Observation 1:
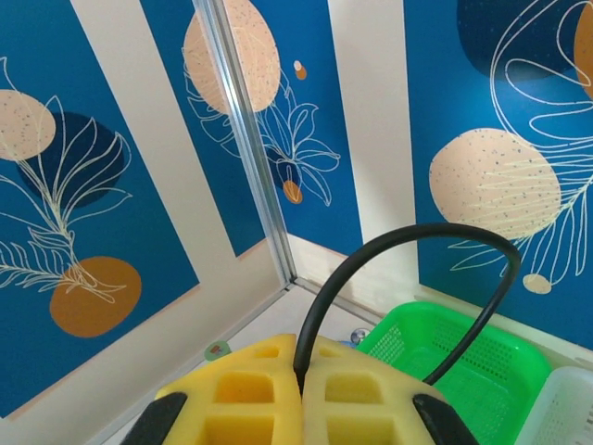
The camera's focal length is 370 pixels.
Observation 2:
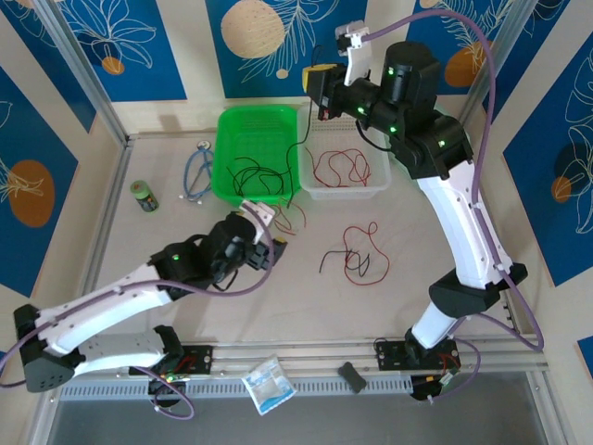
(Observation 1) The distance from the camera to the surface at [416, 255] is 661 mm.
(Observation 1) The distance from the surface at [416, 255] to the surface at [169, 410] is 650 mm.
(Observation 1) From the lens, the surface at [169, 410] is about 59 mm away.
